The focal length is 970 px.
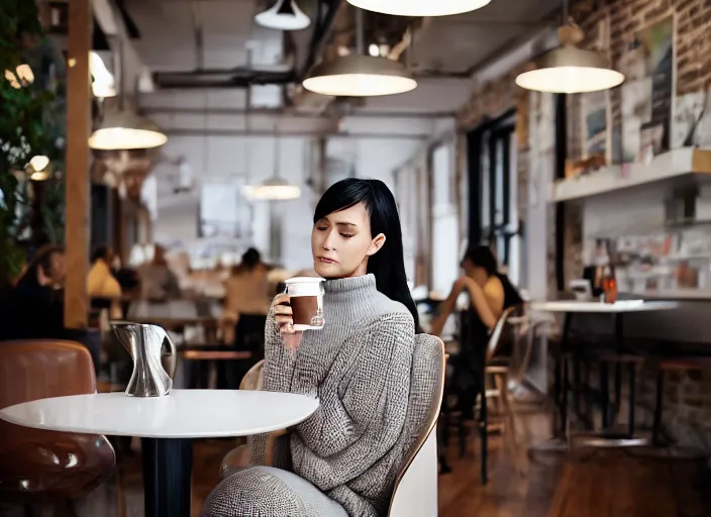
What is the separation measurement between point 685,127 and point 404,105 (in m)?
1.37

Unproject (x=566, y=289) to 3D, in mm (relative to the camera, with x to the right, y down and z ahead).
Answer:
(1009, 148, 4645)

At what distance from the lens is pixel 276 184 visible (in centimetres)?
498

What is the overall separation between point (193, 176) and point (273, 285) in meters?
0.71

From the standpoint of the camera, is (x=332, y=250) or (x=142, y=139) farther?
(x=142, y=139)

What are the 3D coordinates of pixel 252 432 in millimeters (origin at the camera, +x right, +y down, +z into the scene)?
(-191, 325, 1809)

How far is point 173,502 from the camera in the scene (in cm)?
217

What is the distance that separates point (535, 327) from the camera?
4.65 m

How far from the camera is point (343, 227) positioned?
2428mm

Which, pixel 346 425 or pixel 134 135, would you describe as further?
pixel 134 135

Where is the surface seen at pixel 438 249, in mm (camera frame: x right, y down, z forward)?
(415, -43, 4832)

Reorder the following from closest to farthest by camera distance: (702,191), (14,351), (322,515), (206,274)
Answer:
(322,515) → (14,351) → (702,191) → (206,274)

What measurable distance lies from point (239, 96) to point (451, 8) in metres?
2.20

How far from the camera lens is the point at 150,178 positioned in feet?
16.6

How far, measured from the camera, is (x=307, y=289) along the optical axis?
225 centimetres

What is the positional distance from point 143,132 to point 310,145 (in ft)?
2.91

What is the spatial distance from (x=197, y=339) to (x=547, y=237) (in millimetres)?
1843

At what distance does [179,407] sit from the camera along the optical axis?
2.08m

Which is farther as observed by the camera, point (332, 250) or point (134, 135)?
point (134, 135)

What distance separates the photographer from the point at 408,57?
480 cm

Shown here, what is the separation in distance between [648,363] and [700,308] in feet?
1.21

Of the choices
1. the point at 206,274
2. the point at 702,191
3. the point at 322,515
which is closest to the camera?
the point at 322,515

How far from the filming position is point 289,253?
194 inches
